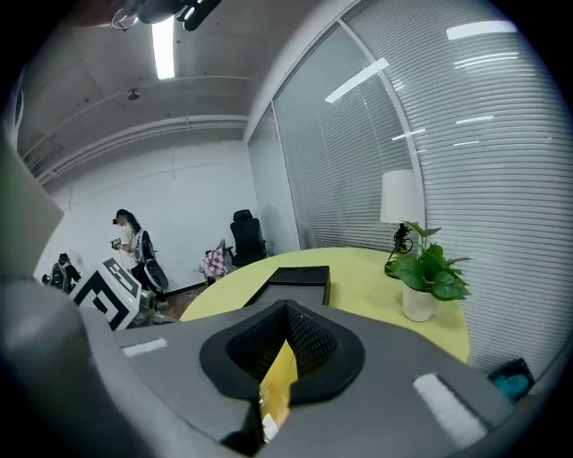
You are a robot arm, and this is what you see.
Work out how far the spot at pixel (182, 260) is from the camera's viewpoint. [cm]
196.2 cm.
What's nearer the camera in this picture, the spot at pixel (359, 190) or the spot at pixel (361, 276)?
The spot at pixel (361, 276).
Estimate depth: the spot at pixel (218, 189). [cm]
220.1 cm.
Which is further off, the spot at pixel (229, 218) or the spot at pixel (355, 289)?
The spot at pixel (229, 218).
Find out if the spot at pixel (333, 306) is farther than 20 cm from the camera
Yes.
